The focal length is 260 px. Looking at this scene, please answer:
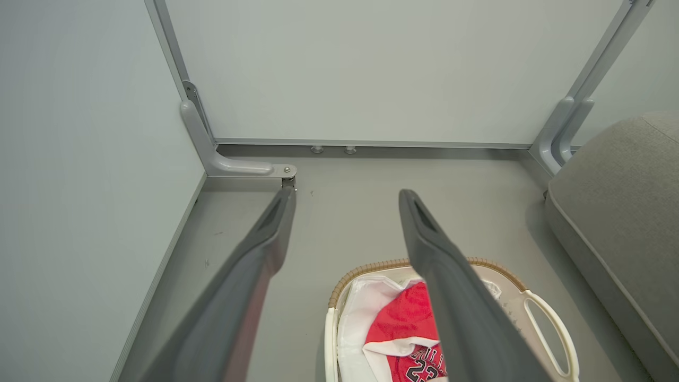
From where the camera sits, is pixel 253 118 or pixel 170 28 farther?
pixel 253 118

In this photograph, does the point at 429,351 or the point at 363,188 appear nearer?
the point at 429,351

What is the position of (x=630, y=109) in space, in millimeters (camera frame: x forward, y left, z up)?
(702, -834, 206)

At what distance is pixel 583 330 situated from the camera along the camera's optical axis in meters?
0.47

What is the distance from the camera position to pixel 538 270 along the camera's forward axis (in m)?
0.56

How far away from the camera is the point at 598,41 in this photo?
569 mm

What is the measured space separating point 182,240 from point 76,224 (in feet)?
0.99

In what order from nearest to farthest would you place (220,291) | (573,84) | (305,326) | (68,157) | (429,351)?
(220,291) < (68,157) < (429,351) < (305,326) < (573,84)

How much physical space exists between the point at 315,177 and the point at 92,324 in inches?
20.55

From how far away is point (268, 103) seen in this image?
0.63 m

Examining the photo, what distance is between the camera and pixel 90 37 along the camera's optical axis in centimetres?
28.2

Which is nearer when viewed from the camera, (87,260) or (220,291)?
(220,291)

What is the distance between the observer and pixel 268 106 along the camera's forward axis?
0.63m

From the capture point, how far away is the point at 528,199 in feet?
2.33

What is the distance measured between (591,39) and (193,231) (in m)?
1.01

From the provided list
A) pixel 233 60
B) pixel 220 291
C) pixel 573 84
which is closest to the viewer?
pixel 220 291

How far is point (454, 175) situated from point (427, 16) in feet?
1.42

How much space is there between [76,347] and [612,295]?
799mm

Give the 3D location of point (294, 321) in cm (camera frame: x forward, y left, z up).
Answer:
(45.7, 8.3, -25.2)

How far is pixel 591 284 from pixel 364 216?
0.47 meters

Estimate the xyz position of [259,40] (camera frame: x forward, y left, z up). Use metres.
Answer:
(0.526, 0.167, 0.289)

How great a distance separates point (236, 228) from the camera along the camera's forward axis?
0.58 metres

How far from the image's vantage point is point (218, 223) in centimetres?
59.3
